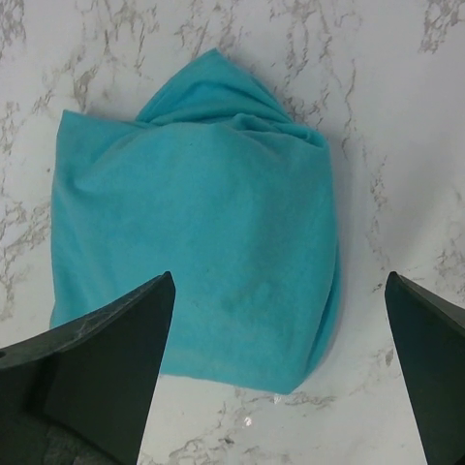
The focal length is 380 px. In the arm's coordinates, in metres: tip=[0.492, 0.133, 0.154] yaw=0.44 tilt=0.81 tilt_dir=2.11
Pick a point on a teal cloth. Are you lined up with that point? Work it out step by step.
Teal cloth: pixel (208, 189)
Going straight down, the gripper lands at: (295, 256)
Error right in the picture ≈ -0.049 m
Error up in the picture ≈ 0.043 m
Picture right, in the arm's axes = (cos(yaw), sin(yaw)) = (cos(0.44), sin(0.44)) = (0.905, 0.426)
Picture up, in the arm's axes = (-sin(yaw), cos(yaw)) = (-0.426, 0.905)
Move = error right * picture right + error up * picture up = -0.049 * (0.905, 0.426) + 0.043 * (-0.426, 0.905) = (-0.063, 0.018) m
Goal = tip + move = (0.492, 0.133) + (-0.063, 0.018) = (0.429, 0.151) m
Distance to move = sqrt((-0.063)^2 + 0.018^2) = 0.066 m
Lined up (within 0.02 m)? 0.066 >= 0.02, so no
